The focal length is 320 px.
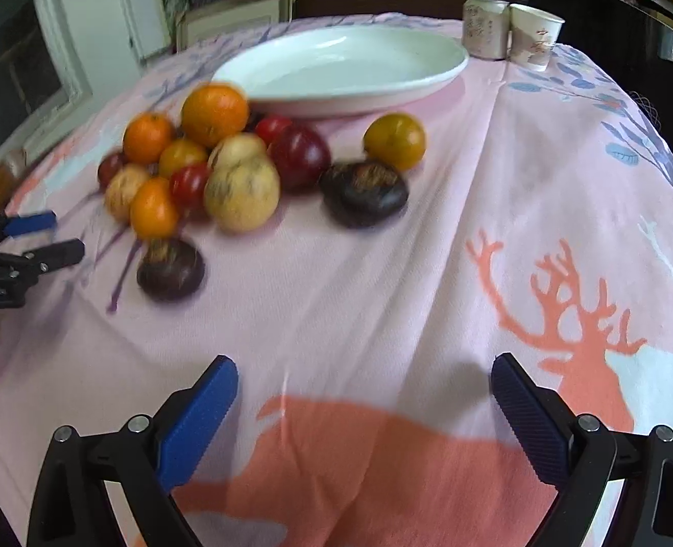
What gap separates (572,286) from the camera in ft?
0.404

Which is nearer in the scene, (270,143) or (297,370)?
(297,370)

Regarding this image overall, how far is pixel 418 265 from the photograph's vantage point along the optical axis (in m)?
0.143

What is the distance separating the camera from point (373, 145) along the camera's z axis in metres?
0.172

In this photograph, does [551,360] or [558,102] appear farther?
[558,102]

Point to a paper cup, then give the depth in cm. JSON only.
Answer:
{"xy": [533, 36], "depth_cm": 24.3}

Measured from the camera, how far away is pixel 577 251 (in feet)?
0.434

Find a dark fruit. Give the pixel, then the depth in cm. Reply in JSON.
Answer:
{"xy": [364, 193], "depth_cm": 15.2}

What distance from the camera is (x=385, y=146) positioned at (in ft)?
0.549

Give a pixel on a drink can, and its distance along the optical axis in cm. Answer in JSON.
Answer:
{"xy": [485, 24], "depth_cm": 26.8}

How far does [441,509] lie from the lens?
83 millimetres

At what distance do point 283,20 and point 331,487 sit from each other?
138.4 cm

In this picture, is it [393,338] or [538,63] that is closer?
[393,338]

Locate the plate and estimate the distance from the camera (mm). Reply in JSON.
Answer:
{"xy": [343, 66], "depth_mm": 294}

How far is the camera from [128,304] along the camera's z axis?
0.156m

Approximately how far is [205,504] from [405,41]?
0.450 meters

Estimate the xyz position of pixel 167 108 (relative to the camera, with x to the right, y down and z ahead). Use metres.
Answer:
(-0.221, -0.207, 0.320)

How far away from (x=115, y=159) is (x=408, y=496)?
0.972ft

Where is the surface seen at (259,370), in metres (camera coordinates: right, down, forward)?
(-0.033, 0.040, 0.125)

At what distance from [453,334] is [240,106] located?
0.183 meters

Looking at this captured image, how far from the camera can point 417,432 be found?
10.2 centimetres
